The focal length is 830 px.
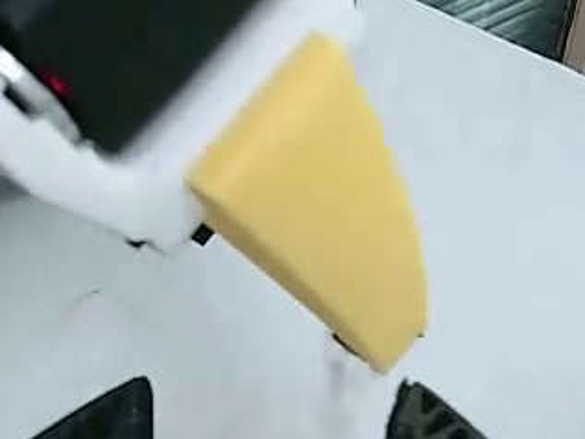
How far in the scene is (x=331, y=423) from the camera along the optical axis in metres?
0.340

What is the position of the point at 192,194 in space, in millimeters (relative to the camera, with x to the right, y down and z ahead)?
(-12, -3, 101)

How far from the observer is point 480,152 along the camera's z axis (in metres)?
0.497

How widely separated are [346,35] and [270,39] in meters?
0.010

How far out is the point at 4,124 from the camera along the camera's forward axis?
0.086 m

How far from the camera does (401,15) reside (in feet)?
2.023

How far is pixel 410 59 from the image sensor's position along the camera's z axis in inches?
22.57

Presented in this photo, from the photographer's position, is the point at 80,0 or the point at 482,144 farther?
the point at 482,144

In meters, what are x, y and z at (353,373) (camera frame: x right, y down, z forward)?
(0.027, 0.067, 0.362)

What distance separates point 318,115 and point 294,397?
10.27 inches

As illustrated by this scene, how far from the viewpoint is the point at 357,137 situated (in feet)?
0.365

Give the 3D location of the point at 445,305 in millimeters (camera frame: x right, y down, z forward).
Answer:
(73, 41, 401)

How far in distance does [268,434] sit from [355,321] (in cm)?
22.0

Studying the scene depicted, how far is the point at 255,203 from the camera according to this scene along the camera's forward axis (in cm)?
10.4

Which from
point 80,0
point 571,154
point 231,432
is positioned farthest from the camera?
point 571,154

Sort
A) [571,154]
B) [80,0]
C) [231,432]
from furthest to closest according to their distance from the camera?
[571,154]
[231,432]
[80,0]

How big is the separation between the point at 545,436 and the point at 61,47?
1.010ft

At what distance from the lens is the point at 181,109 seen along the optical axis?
99mm

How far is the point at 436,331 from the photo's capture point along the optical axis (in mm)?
388

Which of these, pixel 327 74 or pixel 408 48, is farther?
pixel 408 48

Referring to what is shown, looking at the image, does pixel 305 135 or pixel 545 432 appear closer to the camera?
pixel 305 135

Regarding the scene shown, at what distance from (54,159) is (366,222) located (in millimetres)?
47
